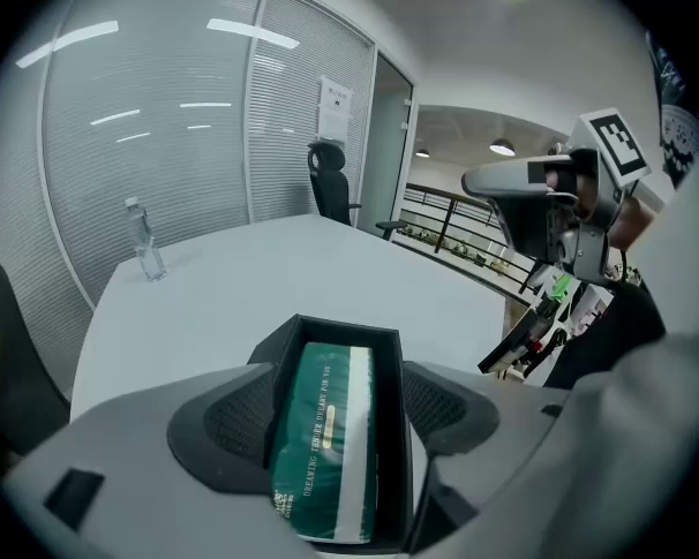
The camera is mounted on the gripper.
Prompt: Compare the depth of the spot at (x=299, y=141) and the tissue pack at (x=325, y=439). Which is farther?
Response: The farther one is the spot at (x=299, y=141).

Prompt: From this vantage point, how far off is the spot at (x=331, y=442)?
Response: The depth is 10.1 centimeters.

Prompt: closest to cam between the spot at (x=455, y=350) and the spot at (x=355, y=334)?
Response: It looks like the spot at (x=355, y=334) is nearer.

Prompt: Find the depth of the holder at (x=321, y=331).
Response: The holder at (x=321, y=331) sits about 19.8 centimeters away.

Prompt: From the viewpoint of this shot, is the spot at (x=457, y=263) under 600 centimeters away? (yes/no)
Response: yes

